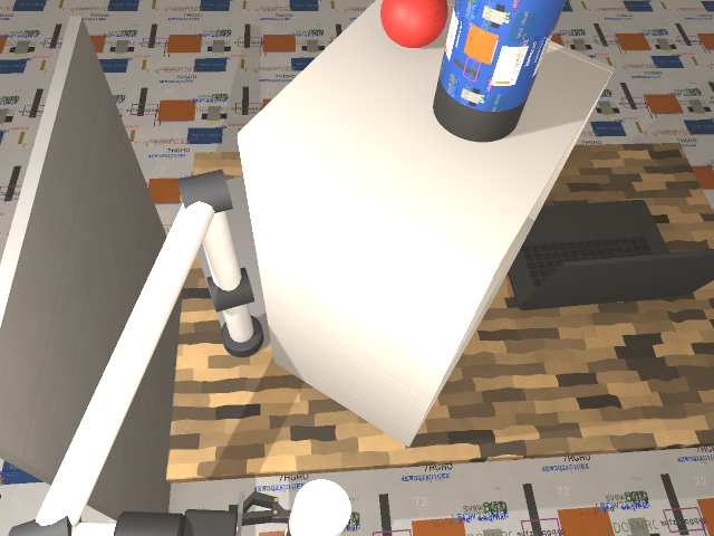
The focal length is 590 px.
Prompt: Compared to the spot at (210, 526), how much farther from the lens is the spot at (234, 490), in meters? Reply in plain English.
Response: Roughly 0.821 m.

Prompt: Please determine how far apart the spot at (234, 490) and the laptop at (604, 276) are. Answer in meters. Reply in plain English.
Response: About 1.043 m apart.

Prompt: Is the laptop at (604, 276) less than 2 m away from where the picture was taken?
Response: yep

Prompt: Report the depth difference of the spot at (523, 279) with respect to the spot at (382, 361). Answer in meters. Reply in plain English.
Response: 0.370 m.

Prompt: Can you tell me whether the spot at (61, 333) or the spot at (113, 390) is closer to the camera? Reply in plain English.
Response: Going with the spot at (113, 390).

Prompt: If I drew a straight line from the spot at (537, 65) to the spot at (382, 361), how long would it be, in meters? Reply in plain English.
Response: My estimate is 0.409 m.

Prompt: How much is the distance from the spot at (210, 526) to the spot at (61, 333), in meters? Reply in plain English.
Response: Best guess: 0.384 m.

